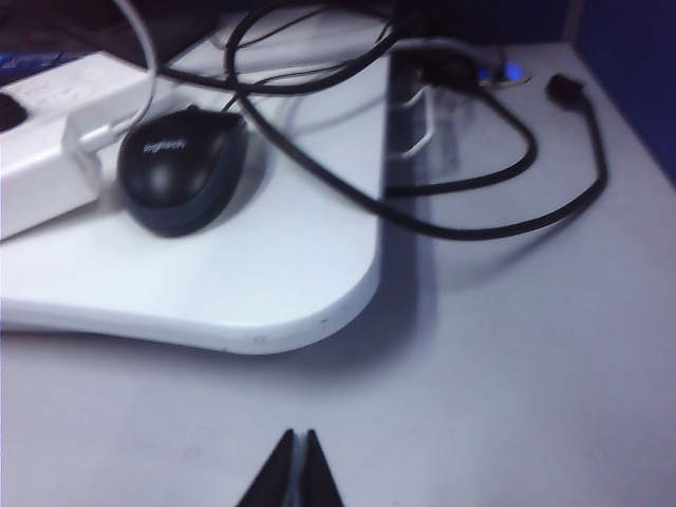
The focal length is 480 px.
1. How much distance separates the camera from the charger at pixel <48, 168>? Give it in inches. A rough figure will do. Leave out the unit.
9
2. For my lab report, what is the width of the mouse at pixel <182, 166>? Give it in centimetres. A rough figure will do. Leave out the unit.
7
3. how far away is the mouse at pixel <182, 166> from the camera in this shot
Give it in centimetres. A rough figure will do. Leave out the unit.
23
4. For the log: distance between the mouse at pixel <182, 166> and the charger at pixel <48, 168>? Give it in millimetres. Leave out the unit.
63
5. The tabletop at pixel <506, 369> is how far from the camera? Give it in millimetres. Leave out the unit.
228
